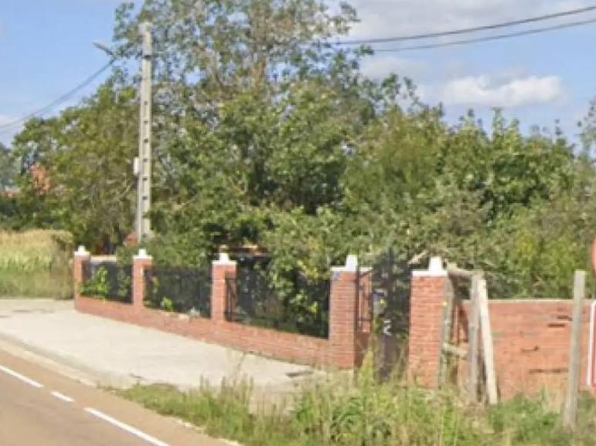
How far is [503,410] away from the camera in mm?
13742

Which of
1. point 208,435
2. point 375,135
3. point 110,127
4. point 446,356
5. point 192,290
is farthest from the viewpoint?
point 110,127

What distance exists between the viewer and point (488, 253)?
66.2 feet

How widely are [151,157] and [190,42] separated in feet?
21.7

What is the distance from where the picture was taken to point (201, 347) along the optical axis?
2476 centimetres

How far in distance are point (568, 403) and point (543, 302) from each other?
3.81 metres

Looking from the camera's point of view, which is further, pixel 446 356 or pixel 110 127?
pixel 110 127

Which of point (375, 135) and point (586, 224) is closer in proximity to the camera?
point (586, 224)

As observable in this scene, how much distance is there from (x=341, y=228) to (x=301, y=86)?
16760mm

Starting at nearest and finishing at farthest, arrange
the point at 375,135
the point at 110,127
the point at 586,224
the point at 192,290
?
the point at 586,224
the point at 192,290
the point at 375,135
the point at 110,127

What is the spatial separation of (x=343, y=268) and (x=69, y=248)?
35806 mm

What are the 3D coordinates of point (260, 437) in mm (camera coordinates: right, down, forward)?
(-405, 2299, 13096)

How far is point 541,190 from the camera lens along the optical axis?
23.0 metres

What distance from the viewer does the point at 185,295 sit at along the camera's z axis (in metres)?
27.7

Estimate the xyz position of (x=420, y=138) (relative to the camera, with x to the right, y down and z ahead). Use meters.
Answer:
(2.48, -1.71, 24.71)

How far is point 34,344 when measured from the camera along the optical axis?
83.9 ft

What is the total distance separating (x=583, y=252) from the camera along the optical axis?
62.9 feet

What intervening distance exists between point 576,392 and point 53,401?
7.38 meters

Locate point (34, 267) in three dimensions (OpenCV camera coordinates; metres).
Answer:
(-11.11, 1.88, 52.16)

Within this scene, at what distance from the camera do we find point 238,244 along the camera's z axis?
94.5 ft

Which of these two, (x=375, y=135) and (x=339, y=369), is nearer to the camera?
(x=339, y=369)

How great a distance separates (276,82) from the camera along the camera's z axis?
1619 inches

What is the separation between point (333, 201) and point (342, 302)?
9.50 m
